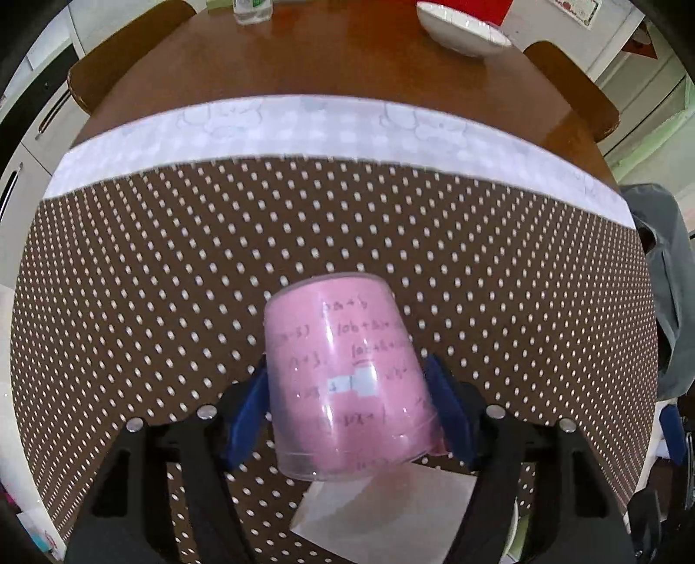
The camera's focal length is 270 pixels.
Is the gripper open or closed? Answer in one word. Open
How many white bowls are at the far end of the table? One bowl
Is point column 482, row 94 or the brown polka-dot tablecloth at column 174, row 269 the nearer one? That would be the brown polka-dot tablecloth at column 174, row 269.
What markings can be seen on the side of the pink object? It has dark handwritten-looking letters and numbers on it.
